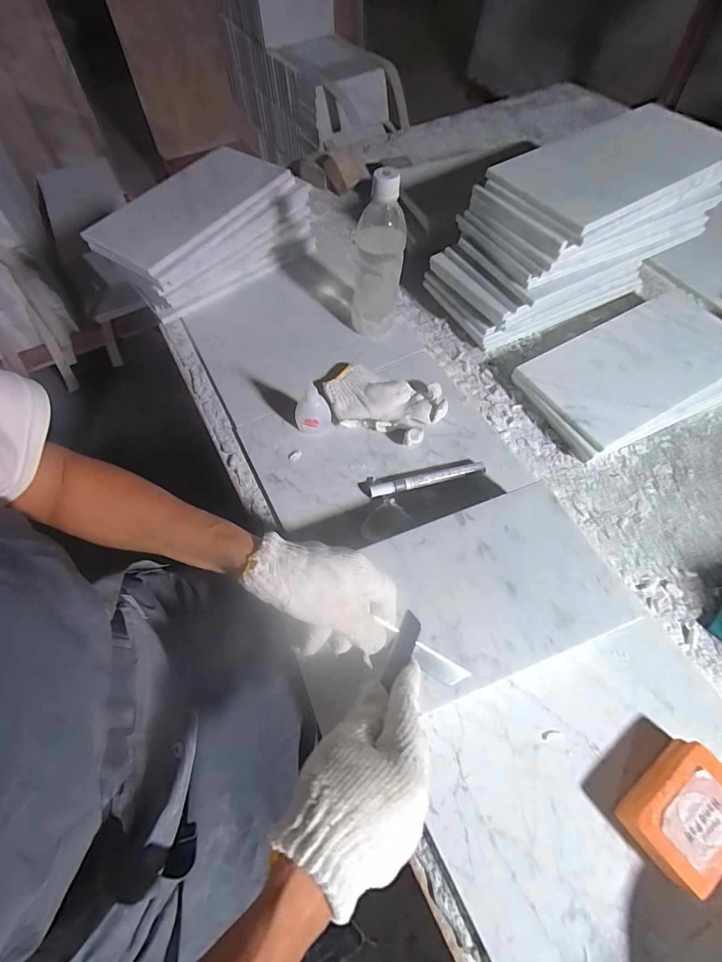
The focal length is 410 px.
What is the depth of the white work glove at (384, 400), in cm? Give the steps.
Edge pixels: (320, 385), (446, 415)
Actual size across the view ~ 17.4 cm
Size in the image = sqrt((446 - 320)**2 + (415 - 385)**2) = 130 px
Distance from the camera = focal length * actual size / size in the image = 410 * 17.4 / 130 = 54.9 cm
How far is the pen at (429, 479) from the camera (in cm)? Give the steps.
Edge pixels: (362, 492), (485, 467)
Actual size across the view ~ 15.3 cm
Size in the image = sqrt((485 - 362)**2 + (492 - 467)**2) = 126 px
Distance from the camera = focal length * actual size / size in the image = 410 * 15.3 / 126 = 49.8 cm
